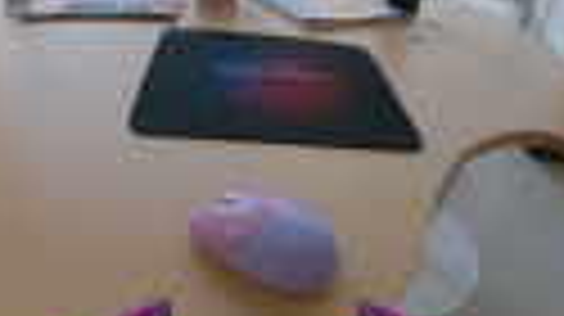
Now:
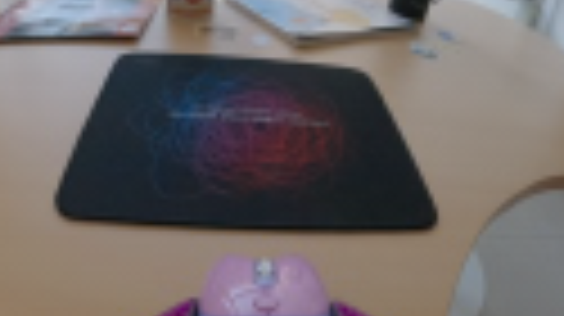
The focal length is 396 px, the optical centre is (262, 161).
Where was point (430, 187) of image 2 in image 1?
[417, 124]
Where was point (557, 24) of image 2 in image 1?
[548, 24]
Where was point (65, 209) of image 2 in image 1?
[138, 128]
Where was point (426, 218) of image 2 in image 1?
[414, 144]
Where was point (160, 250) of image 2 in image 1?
[216, 153]
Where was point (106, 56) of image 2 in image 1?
[152, 30]
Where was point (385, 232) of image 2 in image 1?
[383, 150]
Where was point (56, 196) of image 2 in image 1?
[129, 119]
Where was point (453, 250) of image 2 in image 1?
[436, 167]
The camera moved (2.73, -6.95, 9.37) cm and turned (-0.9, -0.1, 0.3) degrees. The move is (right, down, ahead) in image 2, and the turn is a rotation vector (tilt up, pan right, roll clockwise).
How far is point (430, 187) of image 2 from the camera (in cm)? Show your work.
In image 1: (417, 124)
Lens distortion: too large to triangulate
Estimated depth ≈ 32.7 cm
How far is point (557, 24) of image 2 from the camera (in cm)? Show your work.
In image 1: (548, 24)
Lens distortion: too large to triangulate
Estimated depth ≈ 154.5 cm
